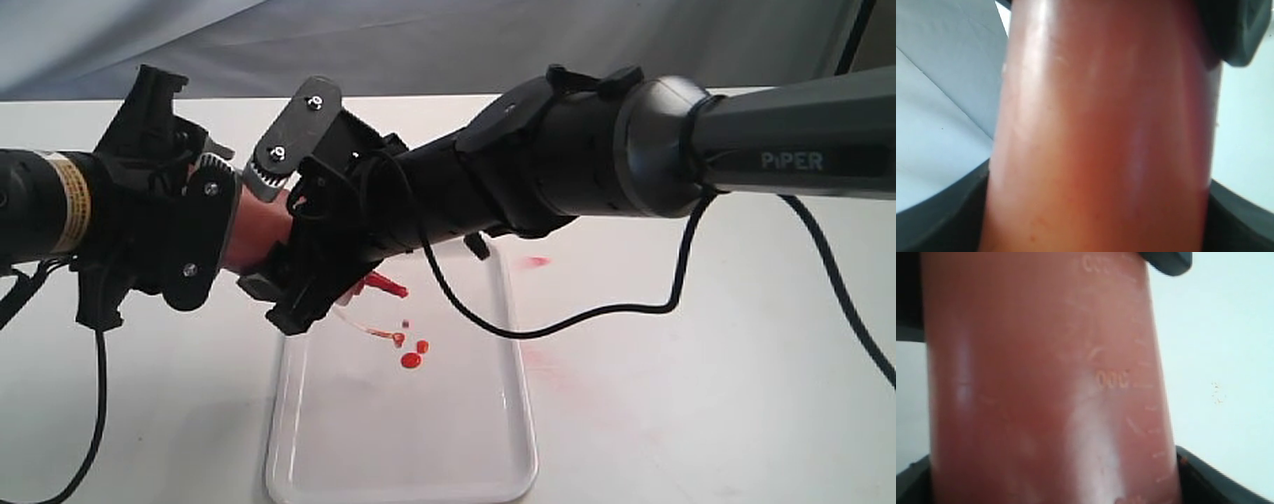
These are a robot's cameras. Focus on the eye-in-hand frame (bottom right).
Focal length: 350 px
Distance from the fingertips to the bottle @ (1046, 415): 5.5cm.
